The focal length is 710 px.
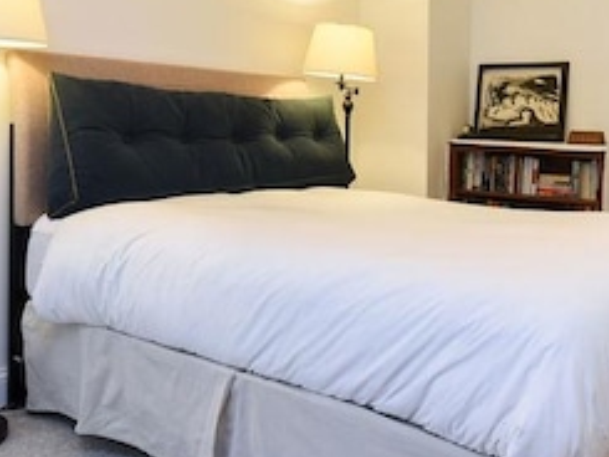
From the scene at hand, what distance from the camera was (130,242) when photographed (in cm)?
217

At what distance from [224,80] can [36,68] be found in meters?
0.88

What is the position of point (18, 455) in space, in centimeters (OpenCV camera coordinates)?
(-84, 67, 236)

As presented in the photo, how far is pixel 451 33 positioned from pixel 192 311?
270cm

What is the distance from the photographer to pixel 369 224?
2169mm

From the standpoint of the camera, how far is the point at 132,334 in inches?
85.4

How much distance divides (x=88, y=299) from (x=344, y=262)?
2.97ft

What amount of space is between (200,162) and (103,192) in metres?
0.43

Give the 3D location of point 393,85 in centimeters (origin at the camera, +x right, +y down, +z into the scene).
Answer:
(53, -83, 399)

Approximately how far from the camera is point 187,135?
2877mm

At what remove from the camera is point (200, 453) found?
197 cm

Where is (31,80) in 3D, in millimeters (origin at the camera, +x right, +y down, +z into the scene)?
(-958, -539, 2599)

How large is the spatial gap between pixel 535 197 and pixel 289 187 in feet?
4.68

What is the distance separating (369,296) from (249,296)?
360mm

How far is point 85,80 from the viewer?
261 cm

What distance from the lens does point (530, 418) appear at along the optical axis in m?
1.28

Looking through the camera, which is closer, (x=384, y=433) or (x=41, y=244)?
(x=384, y=433)

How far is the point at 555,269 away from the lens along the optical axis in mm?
1564

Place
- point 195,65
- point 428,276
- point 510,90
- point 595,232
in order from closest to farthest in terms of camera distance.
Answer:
1. point 428,276
2. point 595,232
3. point 195,65
4. point 510,90

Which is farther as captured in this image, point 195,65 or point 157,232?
point 195,65

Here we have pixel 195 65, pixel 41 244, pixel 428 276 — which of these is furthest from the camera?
pixel 195 65

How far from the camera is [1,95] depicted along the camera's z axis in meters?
2.58
